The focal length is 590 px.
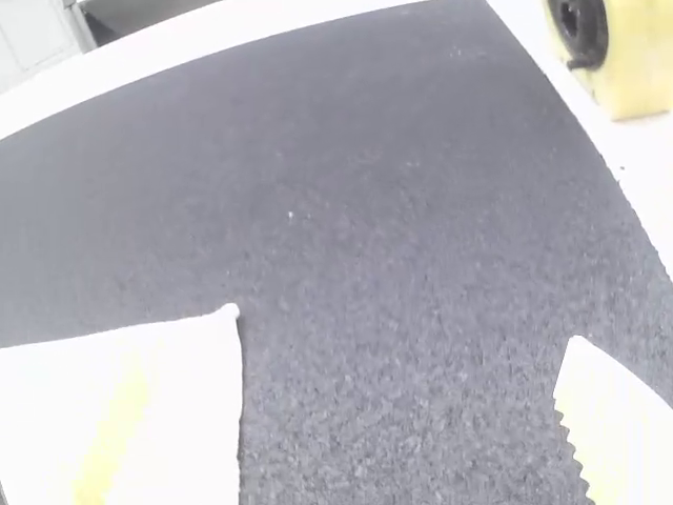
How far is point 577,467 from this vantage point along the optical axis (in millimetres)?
264

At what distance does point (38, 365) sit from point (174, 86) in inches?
15.87

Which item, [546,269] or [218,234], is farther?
[218,234]

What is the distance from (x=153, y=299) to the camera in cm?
42.0

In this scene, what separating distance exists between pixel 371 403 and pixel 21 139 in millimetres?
684

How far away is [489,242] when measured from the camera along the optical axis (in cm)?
38.3

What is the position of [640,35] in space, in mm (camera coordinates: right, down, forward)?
(246, -189, 383)

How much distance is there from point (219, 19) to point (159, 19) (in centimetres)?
52.8

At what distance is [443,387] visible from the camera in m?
0.318

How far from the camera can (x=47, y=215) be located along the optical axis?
0.546 meters

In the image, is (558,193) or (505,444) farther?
(558,193)

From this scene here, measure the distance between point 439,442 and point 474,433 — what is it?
0.020 m

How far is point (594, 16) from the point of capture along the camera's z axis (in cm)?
40.8

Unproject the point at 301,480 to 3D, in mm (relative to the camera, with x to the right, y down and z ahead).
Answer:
(-23, 118, 298)

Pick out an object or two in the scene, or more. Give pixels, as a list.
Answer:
- towel [195, 389]

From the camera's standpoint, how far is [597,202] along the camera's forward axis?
0.384 m

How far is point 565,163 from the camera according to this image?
1.375 feet

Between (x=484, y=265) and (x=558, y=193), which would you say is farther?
(x=558, y=193)
